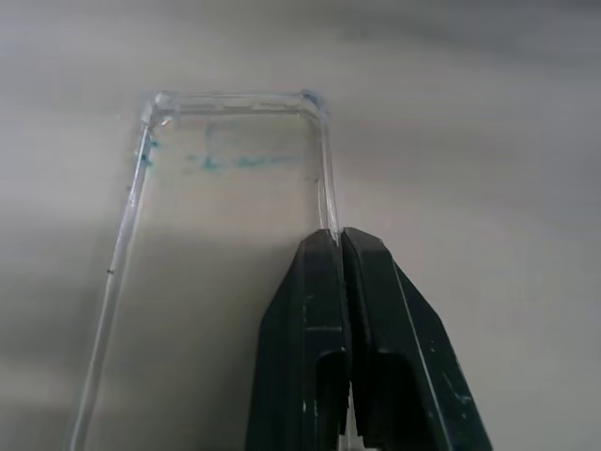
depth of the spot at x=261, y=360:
6.0 cm.
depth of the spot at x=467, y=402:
5.4 cm.
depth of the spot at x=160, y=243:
10.3 cm.
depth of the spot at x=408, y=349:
5.8 cm.
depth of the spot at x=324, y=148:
11.8 cm.
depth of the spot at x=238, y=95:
13.2 cm.
